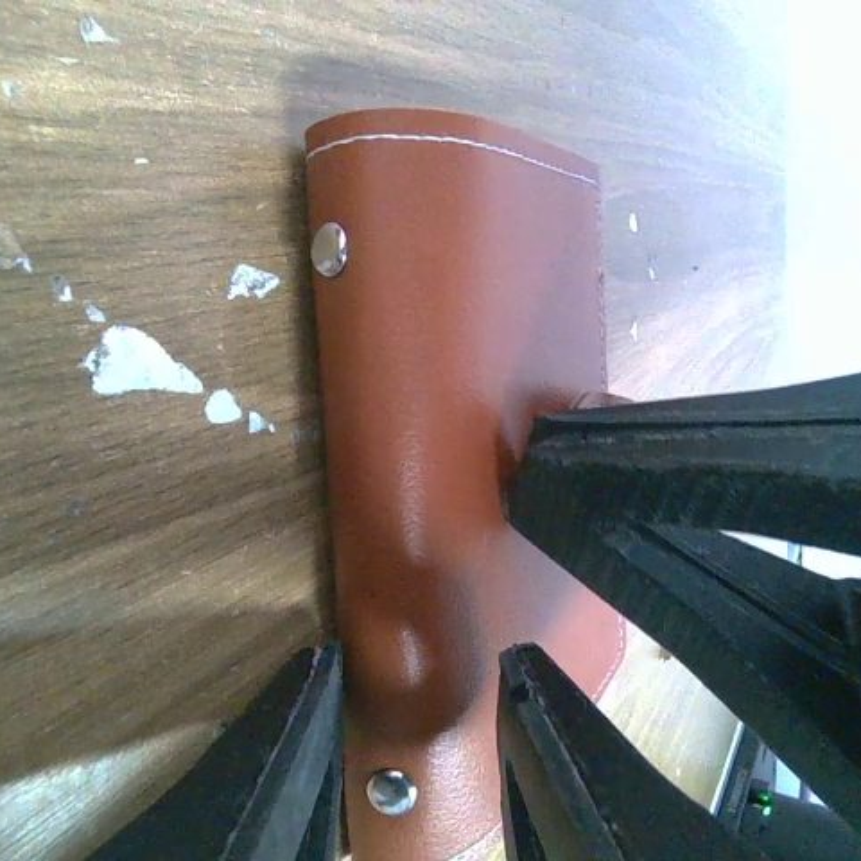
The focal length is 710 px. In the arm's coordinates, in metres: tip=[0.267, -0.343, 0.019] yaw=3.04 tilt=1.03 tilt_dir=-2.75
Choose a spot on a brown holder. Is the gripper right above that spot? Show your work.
Brown holder: pixel (463, 313)
Going straight down, the gripper lands at: (417, 690)
Gap right in the image ≈ 0.002 m
Gap up in the image ≈ 0.050 m
Image right, in the arm's axes = (cos(yaw), sin(yaw)) = (cos(3.04), sin(3.04)) = (-0.995, 0.101)
Image up, in the arm's axes = (-sin(yaw), cos(yaw)) = (-0.101, -0.995)
Move = gap right × image right + gap up × image up = 0.002 × (-0.995, 0.101) + 0.050 × (-0.101, -0.995) = (-0.007, -0.050) m
Goal = tip + move = (0.267, -0.343) + (-0.007, -0.050) = (0.260, -0.393) m
Length of the move = √((-0.007)² + (-0.050)²) = 0.050 m
Lined up (within 0.02 m)? 0.050 ≥ 0.02, so no
